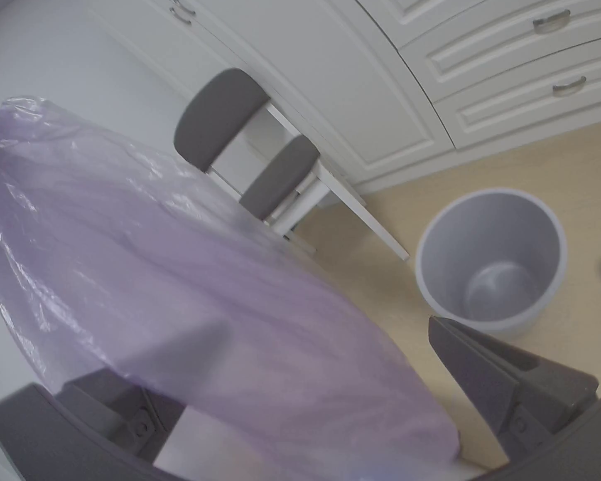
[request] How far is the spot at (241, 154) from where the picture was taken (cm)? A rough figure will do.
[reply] About 100 centimetres.
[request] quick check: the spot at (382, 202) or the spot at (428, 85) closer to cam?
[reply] The spot at (428, 85).
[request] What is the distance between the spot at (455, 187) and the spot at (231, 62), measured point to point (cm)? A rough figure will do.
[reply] About 89 centimetres.
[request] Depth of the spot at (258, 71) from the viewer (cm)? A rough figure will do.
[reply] About 60 centimetres.
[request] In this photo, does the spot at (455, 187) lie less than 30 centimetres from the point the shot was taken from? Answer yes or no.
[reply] No.
